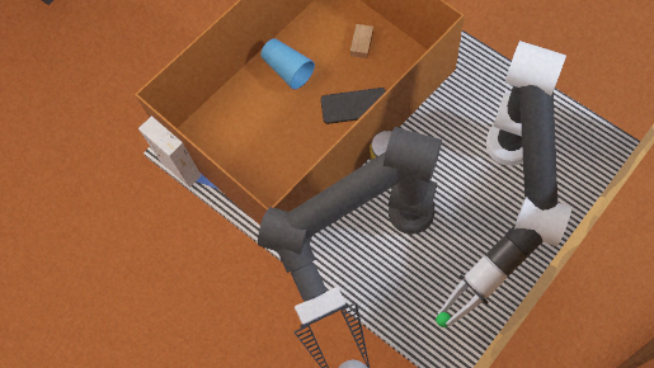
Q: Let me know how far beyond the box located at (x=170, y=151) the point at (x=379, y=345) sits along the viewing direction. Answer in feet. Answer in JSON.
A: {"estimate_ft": 3.0}
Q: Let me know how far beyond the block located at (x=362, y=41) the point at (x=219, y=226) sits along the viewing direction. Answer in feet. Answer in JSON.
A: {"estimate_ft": 2.9}
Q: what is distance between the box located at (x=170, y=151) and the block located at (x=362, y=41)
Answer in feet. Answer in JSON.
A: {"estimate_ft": 1.8}
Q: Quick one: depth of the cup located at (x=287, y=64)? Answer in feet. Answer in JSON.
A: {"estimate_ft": 5.9}
